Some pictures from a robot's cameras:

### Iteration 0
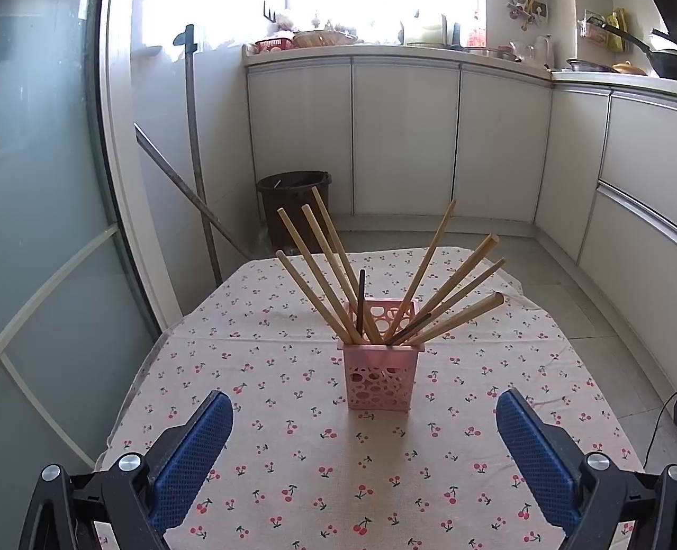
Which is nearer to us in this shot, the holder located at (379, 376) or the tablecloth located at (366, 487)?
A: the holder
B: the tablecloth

B

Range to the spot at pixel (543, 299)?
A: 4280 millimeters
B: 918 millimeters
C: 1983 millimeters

B

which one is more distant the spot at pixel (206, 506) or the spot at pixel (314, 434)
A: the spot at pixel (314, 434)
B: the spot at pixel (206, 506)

A


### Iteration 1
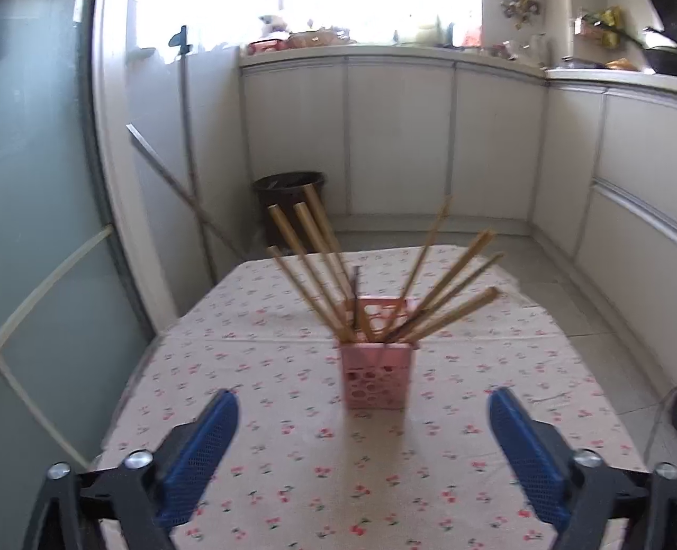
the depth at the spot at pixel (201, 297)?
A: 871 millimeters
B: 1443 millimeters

A

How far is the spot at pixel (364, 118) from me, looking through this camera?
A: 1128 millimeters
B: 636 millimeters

A

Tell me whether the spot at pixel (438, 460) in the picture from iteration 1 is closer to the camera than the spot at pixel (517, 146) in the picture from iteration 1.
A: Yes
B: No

A

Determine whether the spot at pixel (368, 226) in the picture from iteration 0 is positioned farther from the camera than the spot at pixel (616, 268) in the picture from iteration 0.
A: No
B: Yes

B

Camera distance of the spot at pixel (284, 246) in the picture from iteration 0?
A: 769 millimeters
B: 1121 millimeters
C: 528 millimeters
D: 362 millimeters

B

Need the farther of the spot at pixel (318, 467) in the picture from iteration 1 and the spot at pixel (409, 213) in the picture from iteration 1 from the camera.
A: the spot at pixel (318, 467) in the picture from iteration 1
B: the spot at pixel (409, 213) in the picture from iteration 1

B

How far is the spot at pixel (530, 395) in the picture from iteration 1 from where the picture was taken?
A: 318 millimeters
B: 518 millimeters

A

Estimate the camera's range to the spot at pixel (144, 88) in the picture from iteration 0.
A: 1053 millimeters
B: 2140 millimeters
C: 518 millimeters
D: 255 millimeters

C

